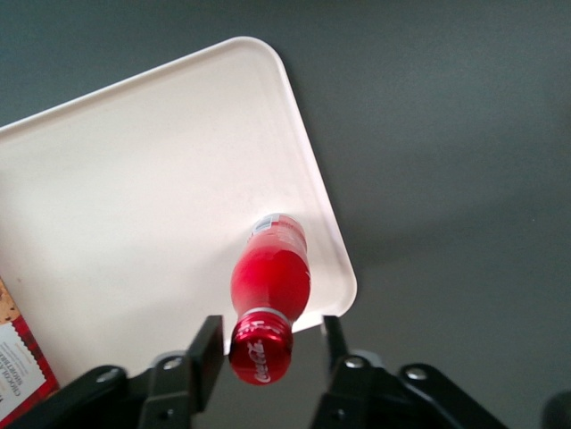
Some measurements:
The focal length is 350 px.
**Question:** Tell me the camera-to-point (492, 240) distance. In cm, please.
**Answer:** Roughly 32.2 cm

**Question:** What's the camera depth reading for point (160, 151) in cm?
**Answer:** Roughly 29.8 cm

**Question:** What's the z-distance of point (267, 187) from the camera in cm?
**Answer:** Roughly 30.5 cm

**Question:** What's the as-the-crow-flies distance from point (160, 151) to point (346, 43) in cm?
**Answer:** Roughly 18.3 cm

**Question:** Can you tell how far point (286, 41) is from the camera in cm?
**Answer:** Roughly 28.5 cm

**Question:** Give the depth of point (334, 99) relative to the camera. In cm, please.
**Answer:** Roughly 29.5 cm

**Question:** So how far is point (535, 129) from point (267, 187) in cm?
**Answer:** Roughly 24.4 cm

